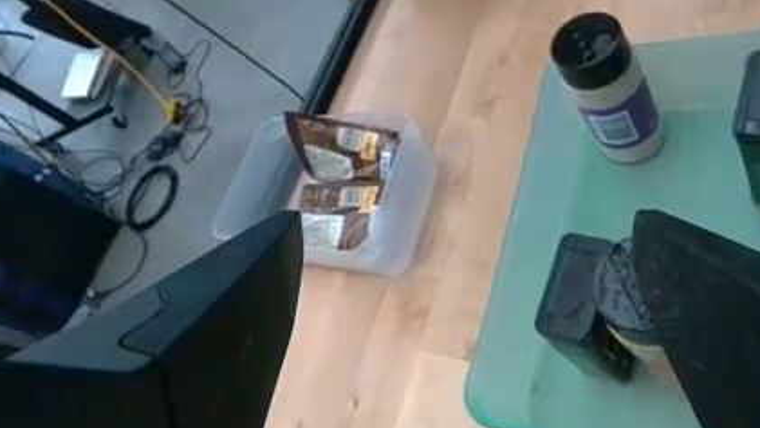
[request] Does the TCP fall short of the dark lid @ <591, 51> after 16 centimeters along its heading? True or false?
[reply] true
[request] to get to the tray @ <603, 418>, which way does the gripper go and how far on each axis
[reply] Move the gripper 10.2 centimeters right, 21.1 centimeters down and 16.6 centimeters forward.
[request] Sideways move to line up with the dark lid @ <591, 51>, please.
[reply] Looks like 9.5 centimeters right.
